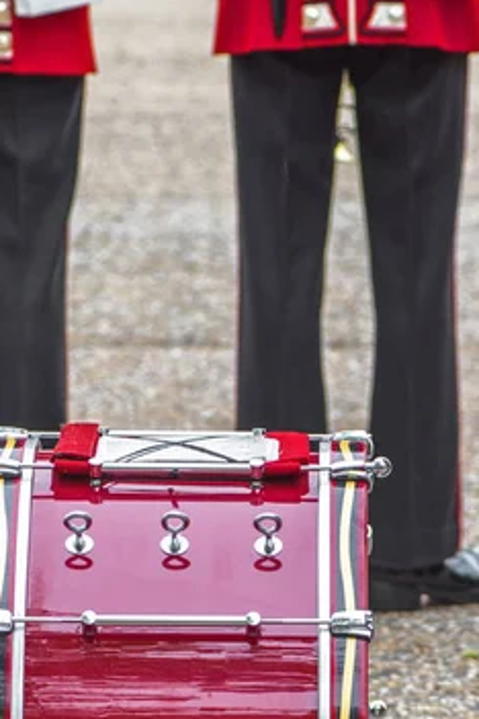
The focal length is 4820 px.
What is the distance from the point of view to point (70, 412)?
11122mm

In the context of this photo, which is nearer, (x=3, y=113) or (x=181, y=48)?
(x=3, y=113)

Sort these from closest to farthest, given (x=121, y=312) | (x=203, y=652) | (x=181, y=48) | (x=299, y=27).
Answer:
(x=203, y=652), (x=299, y=27), (x=121, y=312), (x=181, y=48)

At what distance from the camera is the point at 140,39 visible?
22.9 meters

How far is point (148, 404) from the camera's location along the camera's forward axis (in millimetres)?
11303

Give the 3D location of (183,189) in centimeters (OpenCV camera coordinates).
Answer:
(-19, -58, 1651)

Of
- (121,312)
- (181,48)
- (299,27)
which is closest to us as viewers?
(299,27)

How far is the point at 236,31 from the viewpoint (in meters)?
8.12

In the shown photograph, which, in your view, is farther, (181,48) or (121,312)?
(181,48)

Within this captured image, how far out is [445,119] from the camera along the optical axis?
322 inches

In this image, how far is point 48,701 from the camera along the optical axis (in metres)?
4.73

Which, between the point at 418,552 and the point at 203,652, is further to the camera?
the point at 418,552

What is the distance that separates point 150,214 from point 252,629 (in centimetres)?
1106

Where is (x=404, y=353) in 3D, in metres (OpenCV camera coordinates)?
(0.29, -0.01, 8.39)

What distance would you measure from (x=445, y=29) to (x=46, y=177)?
2.36 ft

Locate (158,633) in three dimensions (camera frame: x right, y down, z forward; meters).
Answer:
(-0.08, 0.27, 4.76)

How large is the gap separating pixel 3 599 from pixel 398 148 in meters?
3.44

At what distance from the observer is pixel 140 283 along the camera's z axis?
13911mm

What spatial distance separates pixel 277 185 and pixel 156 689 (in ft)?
11.7

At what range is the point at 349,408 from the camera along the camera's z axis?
36.7 feet

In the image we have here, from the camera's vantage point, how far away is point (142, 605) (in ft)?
15.7

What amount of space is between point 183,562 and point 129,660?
0.42 feet

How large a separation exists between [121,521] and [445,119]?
3.37m
